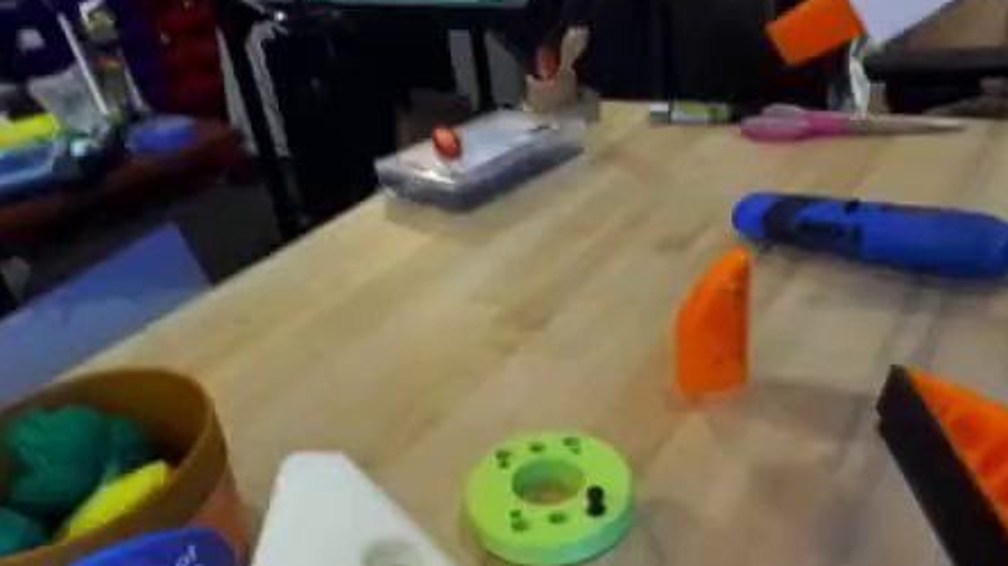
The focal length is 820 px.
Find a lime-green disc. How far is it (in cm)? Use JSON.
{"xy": [551, 499], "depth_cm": 43.9}
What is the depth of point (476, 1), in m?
1.870
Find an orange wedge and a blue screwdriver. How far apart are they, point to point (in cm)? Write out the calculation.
Orange wedge: at (714, 320), depth ≈ 48.0 cm
Blue screwdriver: at (877, 234), depth ≈ 58.5 cm
Gap in the image plane ≈ 15.8 cm
Depth gap = 58.5 − 48.0 = 10.5 cm
Total distance = √(gap in the image plane² + depth gap²) = √(15.8² + 10.5²) = 19.0 cm
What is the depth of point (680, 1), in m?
1.674
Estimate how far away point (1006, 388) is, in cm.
47.3
